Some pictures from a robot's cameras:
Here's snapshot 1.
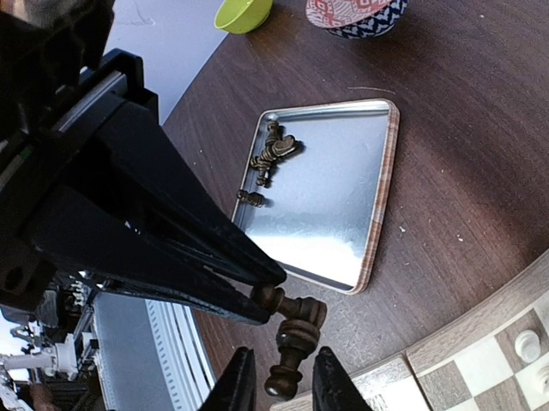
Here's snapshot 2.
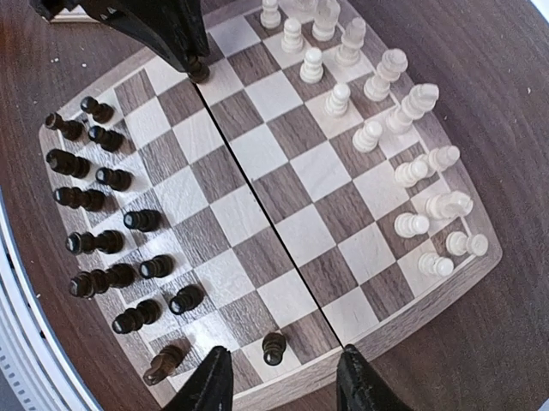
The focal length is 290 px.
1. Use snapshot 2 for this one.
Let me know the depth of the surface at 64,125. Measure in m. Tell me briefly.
0.173 m from the camera.
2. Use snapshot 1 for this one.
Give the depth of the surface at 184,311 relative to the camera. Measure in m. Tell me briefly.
0.384 m or so.
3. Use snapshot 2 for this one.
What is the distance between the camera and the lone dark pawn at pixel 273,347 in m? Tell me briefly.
The camera is 0.156 m from the lone dark pawn at pixel 273,347.
